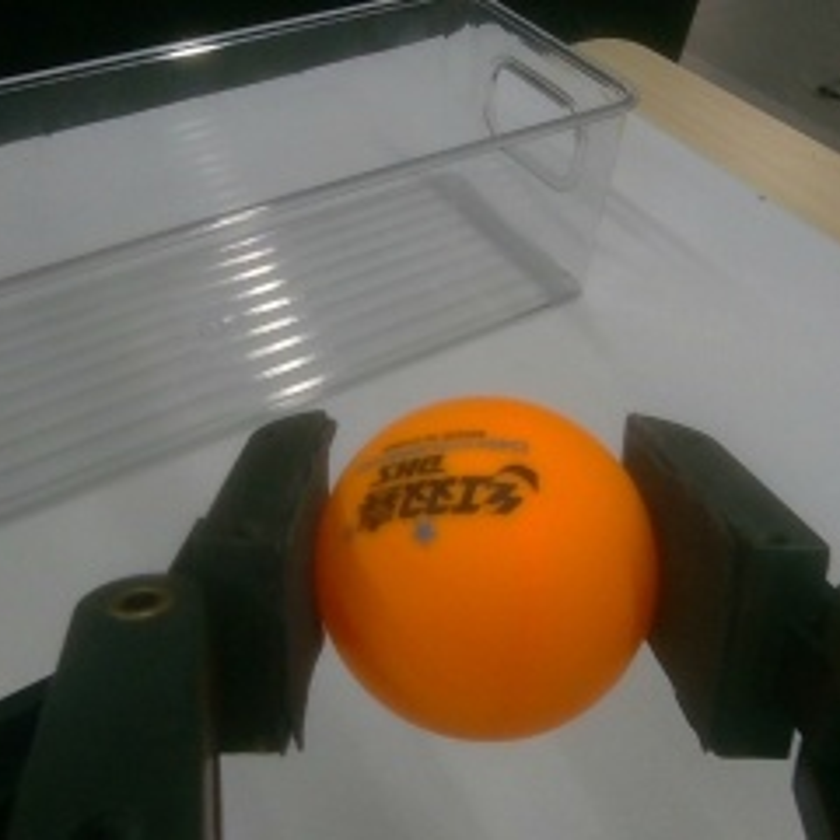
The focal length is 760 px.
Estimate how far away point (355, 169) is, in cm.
30.7
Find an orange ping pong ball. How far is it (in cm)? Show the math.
Position in the image: (484, 565)
Edge pixels: (364, 448), (604, 688)
Apparent size = sqrt((604 - 364)**2 + (688 - 448)**2) = 339 px
True size ~ 3.6 cm
Depth = focal length * true size / apparent size = 760 * 3.6 / 339 = 8.1 cm
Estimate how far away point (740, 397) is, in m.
0.24
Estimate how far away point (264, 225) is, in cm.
18.6
